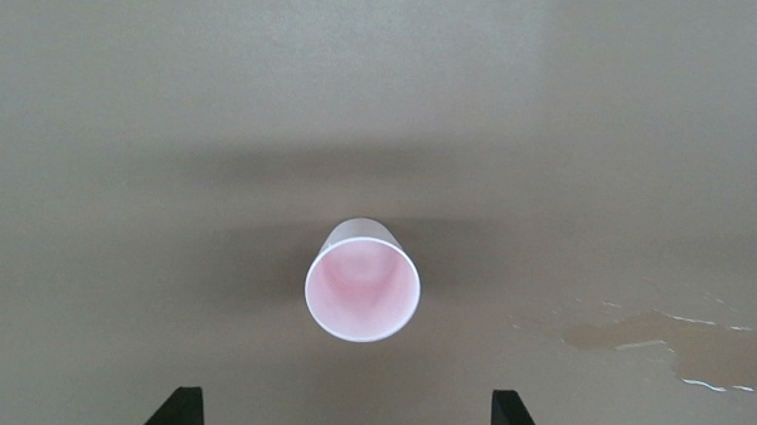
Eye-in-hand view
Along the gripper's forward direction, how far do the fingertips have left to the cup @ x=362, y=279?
0.238 meters.
